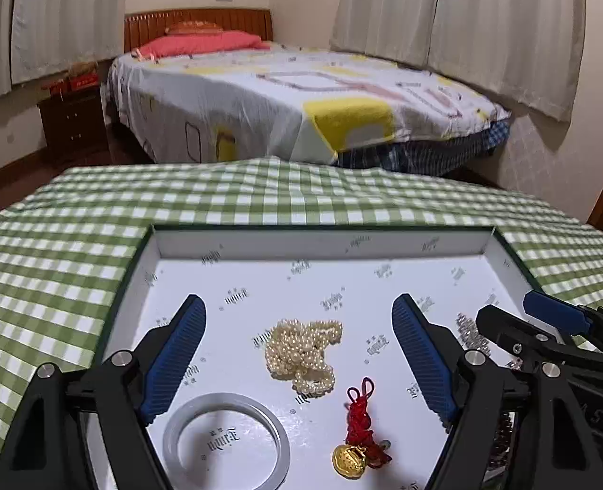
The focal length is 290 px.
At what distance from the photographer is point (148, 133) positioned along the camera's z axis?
3.424ft

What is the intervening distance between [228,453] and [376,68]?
1.446 metres

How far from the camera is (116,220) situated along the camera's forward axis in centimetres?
27.0

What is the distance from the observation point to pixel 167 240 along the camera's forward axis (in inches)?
9.02

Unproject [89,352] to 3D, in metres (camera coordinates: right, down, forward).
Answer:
(-0.151, 0.081, 0.159)

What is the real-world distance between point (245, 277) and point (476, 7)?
175.2 cm

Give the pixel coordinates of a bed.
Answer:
[300, 98]

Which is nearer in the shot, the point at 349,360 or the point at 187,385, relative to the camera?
the point at 187,385

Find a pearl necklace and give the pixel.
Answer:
[305, 356]

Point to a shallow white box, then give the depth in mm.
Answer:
[324, 245], 246 mm

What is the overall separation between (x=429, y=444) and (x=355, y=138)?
46.6cm

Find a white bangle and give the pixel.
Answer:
(227, 449)

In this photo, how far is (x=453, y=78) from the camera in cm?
129.9

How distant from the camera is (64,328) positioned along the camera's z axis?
167 mm

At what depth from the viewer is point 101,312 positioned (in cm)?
18.7

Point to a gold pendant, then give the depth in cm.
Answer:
[350,462], 12.3 cm

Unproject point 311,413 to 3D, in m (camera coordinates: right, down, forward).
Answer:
(0.006, 0.100, 0.153)

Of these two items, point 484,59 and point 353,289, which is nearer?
point 353,289

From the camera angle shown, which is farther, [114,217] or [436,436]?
[114,217]

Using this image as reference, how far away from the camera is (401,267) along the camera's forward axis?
25.3cm

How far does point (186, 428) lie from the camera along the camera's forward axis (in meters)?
0.135

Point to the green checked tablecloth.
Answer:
(40, 269)

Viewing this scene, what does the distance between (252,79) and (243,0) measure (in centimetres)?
230.0
